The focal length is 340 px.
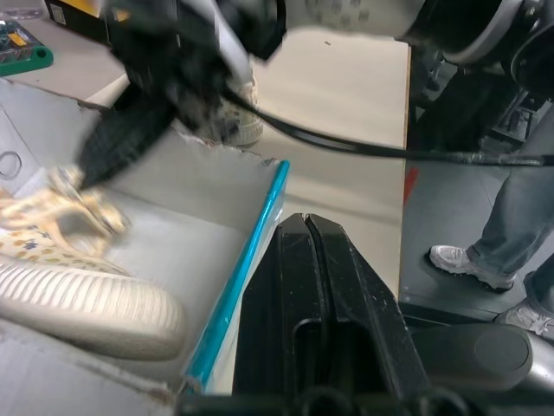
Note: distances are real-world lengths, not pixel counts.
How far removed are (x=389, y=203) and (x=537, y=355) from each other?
0.233 metres

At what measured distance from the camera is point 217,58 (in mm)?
171

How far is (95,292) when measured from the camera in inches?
5.50

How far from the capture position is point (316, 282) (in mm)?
64

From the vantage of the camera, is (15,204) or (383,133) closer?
(15,204)

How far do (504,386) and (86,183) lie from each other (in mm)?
426

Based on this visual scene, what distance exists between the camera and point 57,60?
17.67 inches

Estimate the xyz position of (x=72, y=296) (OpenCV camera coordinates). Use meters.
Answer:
(-0.083, 0.036, 0.137)

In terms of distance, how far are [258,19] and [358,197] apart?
0.627ft

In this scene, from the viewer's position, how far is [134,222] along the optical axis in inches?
10.41

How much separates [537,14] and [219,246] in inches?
10.14

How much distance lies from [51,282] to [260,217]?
99 millimetres

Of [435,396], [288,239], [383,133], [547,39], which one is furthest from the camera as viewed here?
[383,133]

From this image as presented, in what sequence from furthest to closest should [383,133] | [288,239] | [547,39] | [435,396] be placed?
[383,133]
[547,39]
[288,239]
[435,396]

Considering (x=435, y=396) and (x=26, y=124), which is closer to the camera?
(x=435, y=396)

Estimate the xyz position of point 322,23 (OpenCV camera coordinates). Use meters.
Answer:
(0.030, -0.121, 0.221)

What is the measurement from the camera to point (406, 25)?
215 mm

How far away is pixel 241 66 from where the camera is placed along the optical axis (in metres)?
0.183

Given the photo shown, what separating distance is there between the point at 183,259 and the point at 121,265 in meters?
0.042

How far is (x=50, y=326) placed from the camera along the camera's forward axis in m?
0.134

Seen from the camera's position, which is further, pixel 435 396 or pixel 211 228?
pixel 211 228

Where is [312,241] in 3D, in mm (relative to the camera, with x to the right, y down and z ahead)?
(8, 7, 75)

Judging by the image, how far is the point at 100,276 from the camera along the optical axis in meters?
0.150
